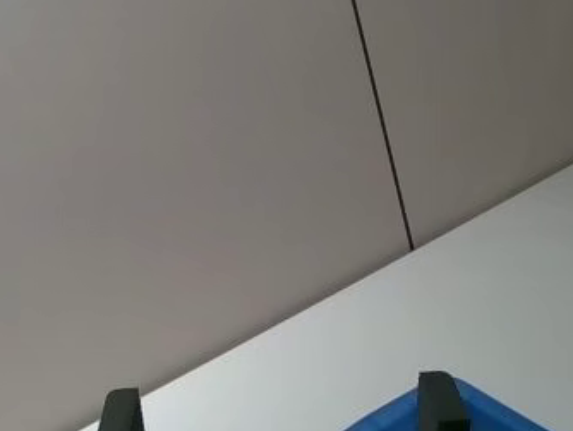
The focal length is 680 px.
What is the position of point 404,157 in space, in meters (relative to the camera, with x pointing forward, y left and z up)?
(0.630, -0.108, 0.054)

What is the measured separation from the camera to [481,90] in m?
0.664

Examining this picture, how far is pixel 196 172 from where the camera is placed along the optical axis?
0.523 meters

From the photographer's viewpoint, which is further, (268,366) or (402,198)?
(402,198)

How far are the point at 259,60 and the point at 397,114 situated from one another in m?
0.150

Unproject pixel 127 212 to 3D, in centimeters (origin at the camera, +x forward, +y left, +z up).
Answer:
(49.9, 11.9, 0.3)

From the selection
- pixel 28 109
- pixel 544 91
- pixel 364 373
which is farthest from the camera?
pixel 544 91

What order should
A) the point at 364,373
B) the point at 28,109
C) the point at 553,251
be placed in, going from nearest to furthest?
the point at 28,109
the point at 364,373
the point at 553,251

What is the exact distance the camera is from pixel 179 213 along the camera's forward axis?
20.56 inches

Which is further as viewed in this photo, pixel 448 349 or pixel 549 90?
pixel 549 90

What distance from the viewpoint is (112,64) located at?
1.550ft

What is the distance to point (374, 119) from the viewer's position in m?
0.605

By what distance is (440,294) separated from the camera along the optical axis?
0.574 m

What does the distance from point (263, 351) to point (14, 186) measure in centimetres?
23.4

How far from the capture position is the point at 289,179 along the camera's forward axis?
1.870 ft

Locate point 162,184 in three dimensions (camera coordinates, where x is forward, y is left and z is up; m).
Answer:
(0.510, 0.095, 0.024)

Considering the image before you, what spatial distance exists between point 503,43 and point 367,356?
345 mm

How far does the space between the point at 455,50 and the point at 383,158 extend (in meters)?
0.126

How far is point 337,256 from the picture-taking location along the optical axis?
61.3cm

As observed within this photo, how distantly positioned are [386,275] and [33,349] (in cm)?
31.0

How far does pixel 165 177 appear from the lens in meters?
0.510

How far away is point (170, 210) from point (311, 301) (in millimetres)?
163

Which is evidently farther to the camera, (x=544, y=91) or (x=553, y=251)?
(x=544, y=91)
